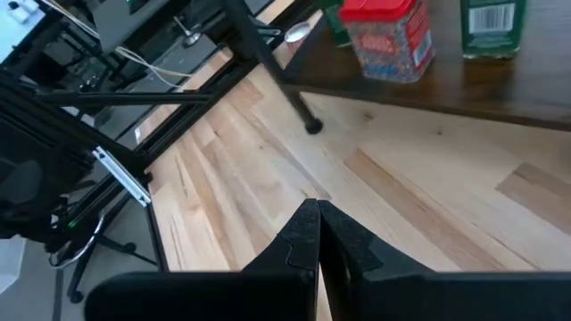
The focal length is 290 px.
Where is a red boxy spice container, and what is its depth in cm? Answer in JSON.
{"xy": [387, 26], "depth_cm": 24.4}
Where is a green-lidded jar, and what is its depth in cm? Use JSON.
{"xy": [492, 17], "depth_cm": 23.1}
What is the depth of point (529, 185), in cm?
29.2
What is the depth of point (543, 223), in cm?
27.1
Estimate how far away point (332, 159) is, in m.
0.426
